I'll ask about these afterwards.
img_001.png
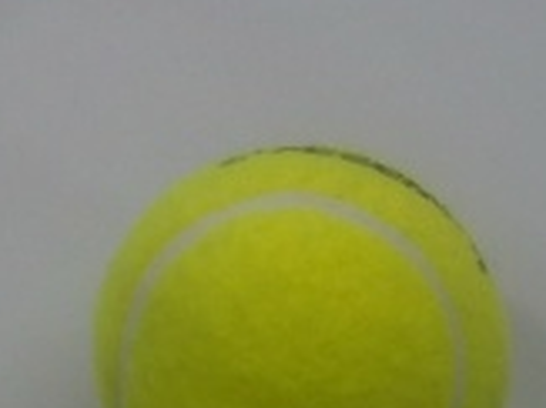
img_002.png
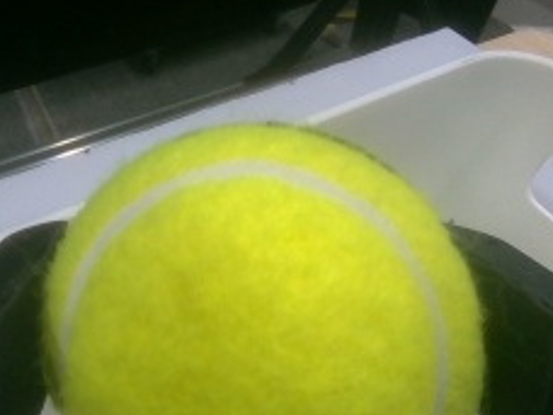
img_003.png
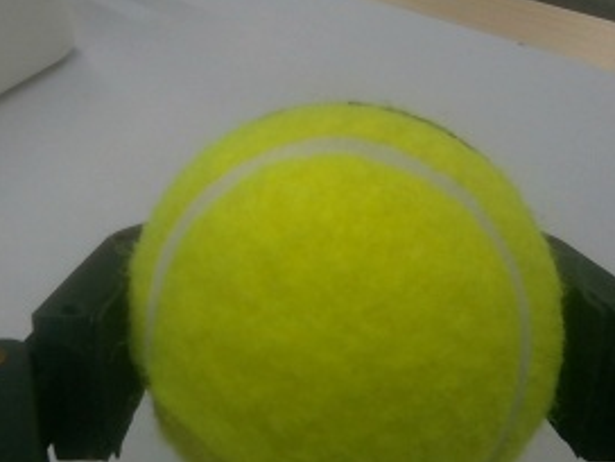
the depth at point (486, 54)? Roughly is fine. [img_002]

168 mm

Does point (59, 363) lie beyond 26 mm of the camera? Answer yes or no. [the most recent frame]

yes

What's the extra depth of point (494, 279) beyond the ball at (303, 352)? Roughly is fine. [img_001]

85 mm

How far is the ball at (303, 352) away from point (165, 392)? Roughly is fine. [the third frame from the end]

20 mm

